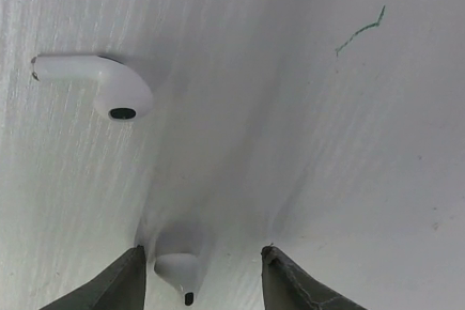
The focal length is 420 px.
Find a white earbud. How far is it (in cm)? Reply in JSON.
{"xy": [124, 98], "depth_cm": 10.8}
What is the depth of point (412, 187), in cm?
15.0
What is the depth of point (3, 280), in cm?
15.1
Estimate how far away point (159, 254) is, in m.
0.154
